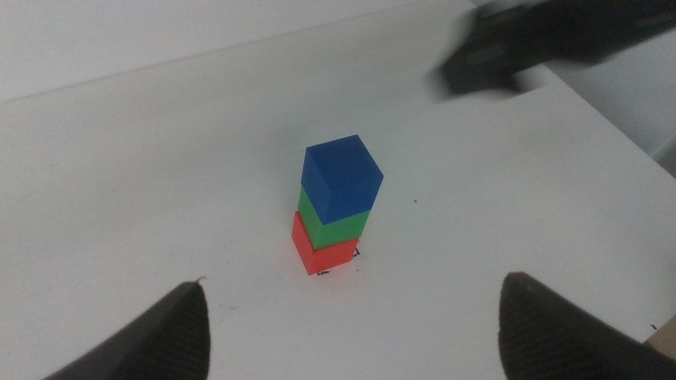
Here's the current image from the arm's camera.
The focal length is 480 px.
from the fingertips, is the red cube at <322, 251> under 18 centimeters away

no

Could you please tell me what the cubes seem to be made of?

Probably plastic

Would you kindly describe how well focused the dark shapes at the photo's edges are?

Blurry and out of focus

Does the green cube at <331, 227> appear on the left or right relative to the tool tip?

left

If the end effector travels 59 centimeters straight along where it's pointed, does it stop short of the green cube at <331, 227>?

no

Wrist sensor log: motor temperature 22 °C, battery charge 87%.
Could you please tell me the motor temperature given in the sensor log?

The motor temperature is 22 °C.

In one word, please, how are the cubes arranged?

Stacked

